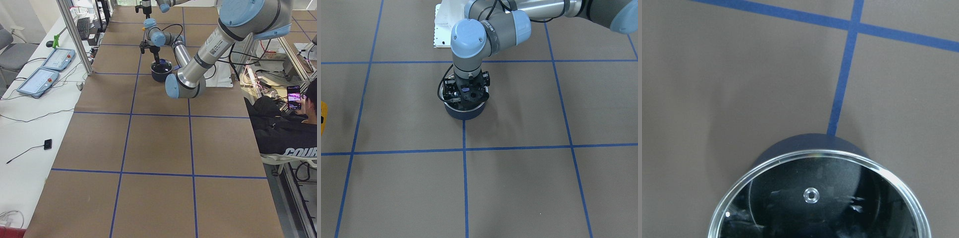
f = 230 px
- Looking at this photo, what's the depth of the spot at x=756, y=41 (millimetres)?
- I'd estimate 237 mm.
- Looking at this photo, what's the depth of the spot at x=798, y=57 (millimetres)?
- I'd estimate 240 mm.
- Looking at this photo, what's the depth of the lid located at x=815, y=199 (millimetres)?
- I'd estimate 249 mm.
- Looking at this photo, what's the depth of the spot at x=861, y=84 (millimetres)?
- I'd estimate 244 mm.
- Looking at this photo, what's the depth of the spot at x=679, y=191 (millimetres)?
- I'd estimate 265 mm.
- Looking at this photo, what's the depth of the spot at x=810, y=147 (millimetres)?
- I'd estimate 180 mm.
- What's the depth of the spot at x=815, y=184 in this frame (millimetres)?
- 246 mm or so.
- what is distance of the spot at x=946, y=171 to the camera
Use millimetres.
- Around 260 mm.
